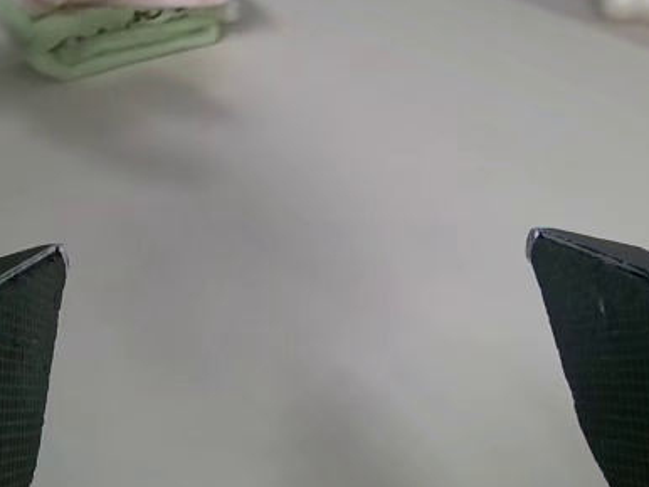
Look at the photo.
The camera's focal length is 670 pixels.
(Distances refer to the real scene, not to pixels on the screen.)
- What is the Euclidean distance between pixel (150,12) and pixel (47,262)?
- 40.9 cm.
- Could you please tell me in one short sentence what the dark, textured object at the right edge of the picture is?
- It is one of the gripper's fingers.
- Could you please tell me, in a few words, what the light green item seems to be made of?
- Soft fabric
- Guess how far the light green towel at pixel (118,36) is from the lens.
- 44.2 cm.
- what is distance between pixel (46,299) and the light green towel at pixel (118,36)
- 39.8 cm.
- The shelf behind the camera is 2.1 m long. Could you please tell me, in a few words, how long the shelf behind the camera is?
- 2.1 m
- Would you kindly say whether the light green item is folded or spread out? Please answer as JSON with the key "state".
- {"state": "folded"}
